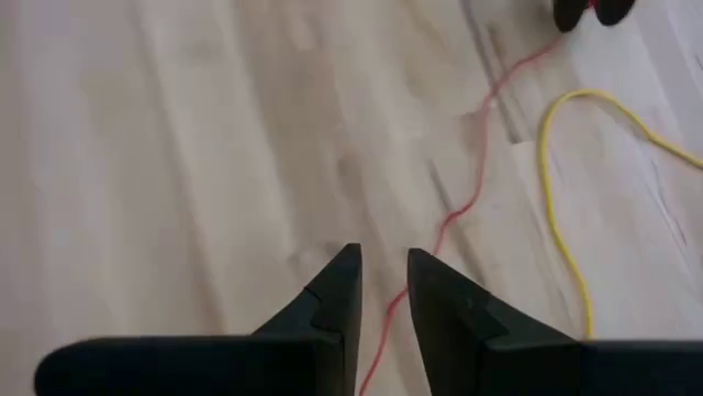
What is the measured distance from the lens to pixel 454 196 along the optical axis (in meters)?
0.246

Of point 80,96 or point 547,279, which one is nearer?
point 80,96

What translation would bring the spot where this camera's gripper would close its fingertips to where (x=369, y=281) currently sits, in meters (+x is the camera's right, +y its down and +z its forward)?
(0.000, 0.032, 0.112)

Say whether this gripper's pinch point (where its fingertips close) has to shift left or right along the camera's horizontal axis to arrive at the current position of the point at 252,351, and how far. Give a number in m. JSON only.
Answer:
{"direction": "left", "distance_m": 0.020}

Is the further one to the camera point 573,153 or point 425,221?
point 573,153

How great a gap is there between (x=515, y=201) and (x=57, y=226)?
0.283m

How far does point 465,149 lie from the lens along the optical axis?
25.4 centimetres

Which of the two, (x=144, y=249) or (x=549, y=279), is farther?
(x=549, y=279)

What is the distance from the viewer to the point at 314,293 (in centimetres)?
7.3

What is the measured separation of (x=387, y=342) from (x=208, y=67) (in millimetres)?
202

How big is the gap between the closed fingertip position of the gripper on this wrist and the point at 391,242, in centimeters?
12.1

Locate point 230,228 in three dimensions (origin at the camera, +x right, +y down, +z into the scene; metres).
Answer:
(-0.071, 0.016, 0.206)

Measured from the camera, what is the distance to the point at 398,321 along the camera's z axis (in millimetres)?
221

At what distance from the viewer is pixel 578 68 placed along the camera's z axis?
0.965 ft

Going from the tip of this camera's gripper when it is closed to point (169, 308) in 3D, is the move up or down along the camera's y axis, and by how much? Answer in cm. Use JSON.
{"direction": "down", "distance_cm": 4.0}

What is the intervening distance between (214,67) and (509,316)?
0.218 meters

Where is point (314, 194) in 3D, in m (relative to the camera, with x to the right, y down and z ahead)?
(-0.024, -0.004, 0.222)

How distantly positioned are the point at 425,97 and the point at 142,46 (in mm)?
184

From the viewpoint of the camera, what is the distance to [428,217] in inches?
9.38

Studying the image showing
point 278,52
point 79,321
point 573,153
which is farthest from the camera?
point 573,153

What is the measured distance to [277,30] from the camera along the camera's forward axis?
234 millimetres

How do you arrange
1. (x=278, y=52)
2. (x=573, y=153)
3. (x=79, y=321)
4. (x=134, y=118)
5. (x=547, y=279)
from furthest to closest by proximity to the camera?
(x=573, y=153) > (x=547, y=279) > (x=278, y=52) > (x=134, y=118) > (x=79, y=321)

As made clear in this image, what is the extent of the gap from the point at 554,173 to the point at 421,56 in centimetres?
13.4

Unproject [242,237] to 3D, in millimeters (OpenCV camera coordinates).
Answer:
(-65, 21, 207)

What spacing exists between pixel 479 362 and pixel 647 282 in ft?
0.989

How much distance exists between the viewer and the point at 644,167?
294 millimetres

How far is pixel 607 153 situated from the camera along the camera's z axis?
28.7 centimetres
